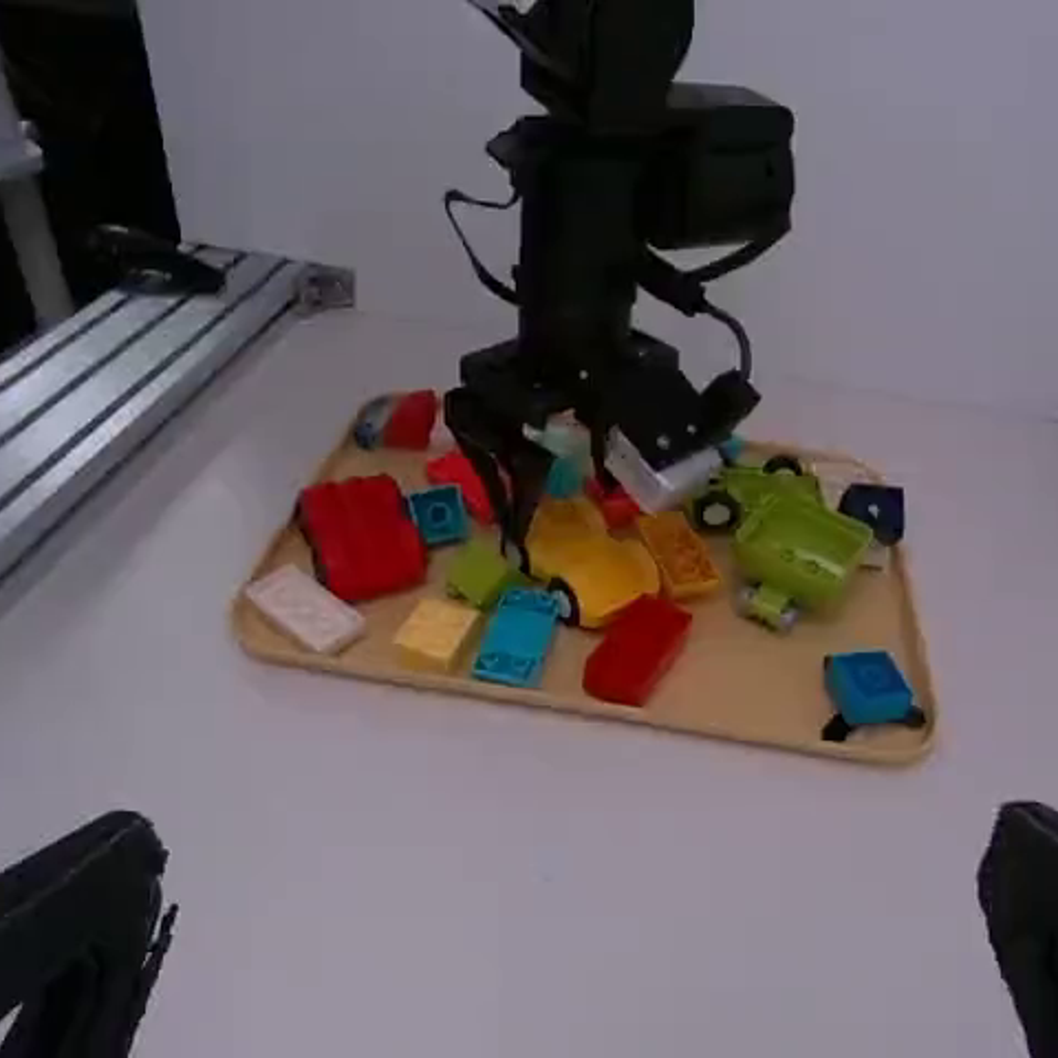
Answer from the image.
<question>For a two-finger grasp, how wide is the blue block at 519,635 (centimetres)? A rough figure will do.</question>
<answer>4</answer>
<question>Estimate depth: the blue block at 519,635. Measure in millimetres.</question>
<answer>451</answer>
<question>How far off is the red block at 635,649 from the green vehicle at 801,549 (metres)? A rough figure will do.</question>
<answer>0.12</answer>
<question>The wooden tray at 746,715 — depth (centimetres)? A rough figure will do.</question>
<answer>45</answer>
